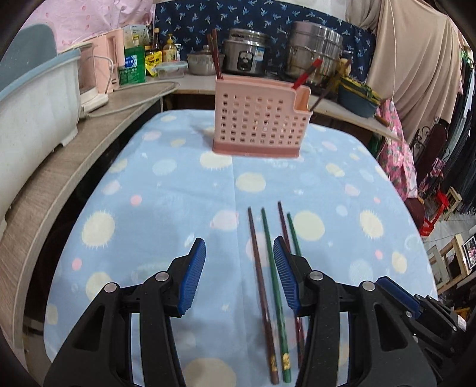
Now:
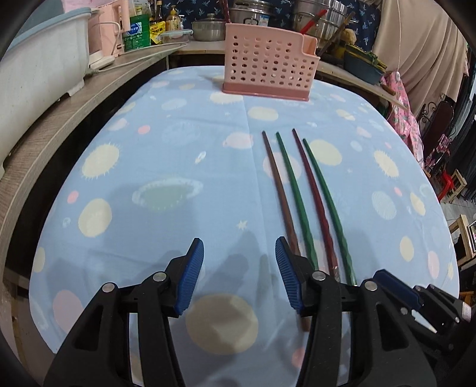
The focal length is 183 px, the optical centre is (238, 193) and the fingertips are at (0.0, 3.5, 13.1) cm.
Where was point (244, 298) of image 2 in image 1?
[222, 359]
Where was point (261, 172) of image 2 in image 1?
[243, 256]
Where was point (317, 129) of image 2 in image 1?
[303, 197]
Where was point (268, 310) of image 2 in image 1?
[244, 370]
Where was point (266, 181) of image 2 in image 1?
[247, 266]
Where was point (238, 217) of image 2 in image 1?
[221, 300]
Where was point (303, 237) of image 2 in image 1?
[276, 317]
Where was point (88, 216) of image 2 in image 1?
[94, 287]
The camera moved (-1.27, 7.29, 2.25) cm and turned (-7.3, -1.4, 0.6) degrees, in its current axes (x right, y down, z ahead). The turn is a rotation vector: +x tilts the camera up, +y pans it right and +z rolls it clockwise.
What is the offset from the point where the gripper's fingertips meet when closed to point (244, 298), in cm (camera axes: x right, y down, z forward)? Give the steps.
Match in image 1: (222, 359)
Lens distortion: too large to triangulate
Depth by eye: about 12.5 cm
Right of the camera: about 0.4 cm
Down from the camera: about 8.2 cm
From the fingertips = (right, down, depth) - fingertips = (0.4, 8.2, 12.5) - (0.0, 3.5, 13.1) = (0.4, 4.7, -0.6) cm
If I closed now, would that point be between the fingertips? no
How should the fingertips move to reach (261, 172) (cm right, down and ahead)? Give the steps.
Match in image 1: (243, 256)
Lens distortion: small
With the camera's turn undone = (243, 256) rotated by (7.3, 1.4, -0.6) degrees = (248, 231)
Shift in y = 231 - 172 = 59 px
Pixels from centre = 231 - 193 = 38 px
Depth = (focal length * move down - pixels from centre * move ahead) / shift = (183 * 7.29 - 38 * 2.25) / 59 = (1334.07 - 85.5) / 59 = 1248.57 / 59 = 21.2 cm
Right of the camera = (x - centre x) * depth / focal length = (261 - 238) * 21.2 / 183 = 2.7 cm
Down from the camera = (y - centre y) * depth / focal length = (172 - 193) * 21.2 / 183 = -2.4 cm
From the fingertips = (right, down, depth) - fingertips = (2.7, -2.4, 21.2) - (0.0, 3.5, 13.1) = (2.7, -5.9, 8.1) cm
If I closed now, would that point be between the fingertips? no
